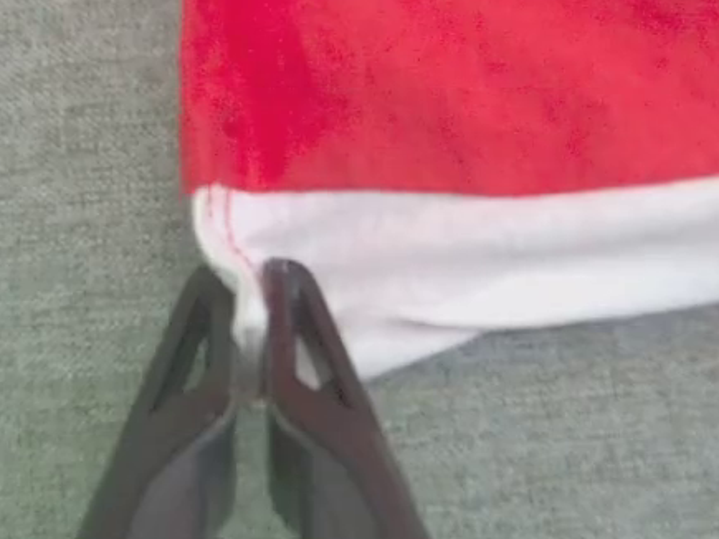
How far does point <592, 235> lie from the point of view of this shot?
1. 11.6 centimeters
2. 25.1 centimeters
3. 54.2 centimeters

1

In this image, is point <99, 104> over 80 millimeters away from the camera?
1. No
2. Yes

2

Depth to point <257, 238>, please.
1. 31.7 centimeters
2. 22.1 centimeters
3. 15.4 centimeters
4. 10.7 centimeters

4

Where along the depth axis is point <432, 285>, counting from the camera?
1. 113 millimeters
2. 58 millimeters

1

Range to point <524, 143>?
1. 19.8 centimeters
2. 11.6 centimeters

2

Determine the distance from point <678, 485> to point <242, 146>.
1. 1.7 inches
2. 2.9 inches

2

